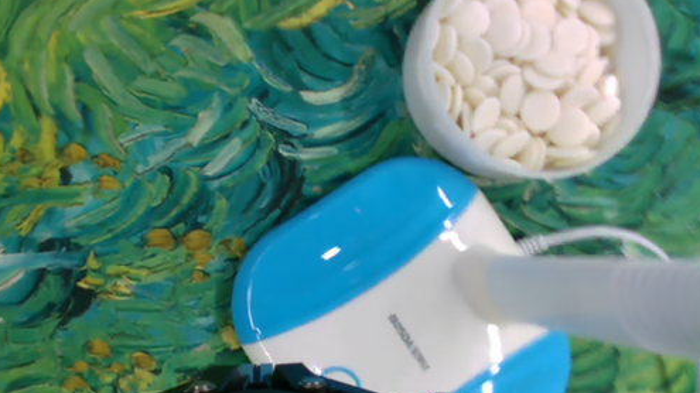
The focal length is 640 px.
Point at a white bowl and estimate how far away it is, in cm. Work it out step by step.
Pixel: (638, 48)
Edges: (403, 64), (661, 64)
Span in pixels = 661 - 403 = 258 px
Physical span ≈ 13.7 cm
Distance from the camera = focal length × physical span / span in pixels = 640 × 13.7 / 258 = 34.0 cm
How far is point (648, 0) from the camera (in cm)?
39.5
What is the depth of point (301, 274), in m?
0.343
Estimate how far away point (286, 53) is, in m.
0.368
